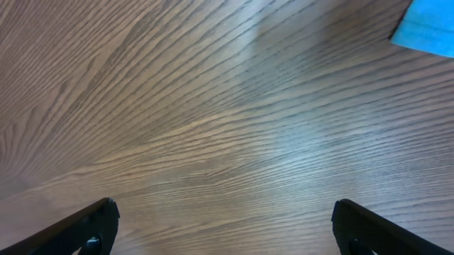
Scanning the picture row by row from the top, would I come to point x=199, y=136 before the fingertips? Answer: Yes.
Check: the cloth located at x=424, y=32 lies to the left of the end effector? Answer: No
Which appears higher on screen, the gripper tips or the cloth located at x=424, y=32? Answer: The cloth located at x=424, y=32 is higher in the photo.
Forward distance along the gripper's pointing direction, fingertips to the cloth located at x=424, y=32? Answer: 106 millimeters ahead.
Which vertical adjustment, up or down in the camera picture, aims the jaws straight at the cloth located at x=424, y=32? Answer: Looks like up.
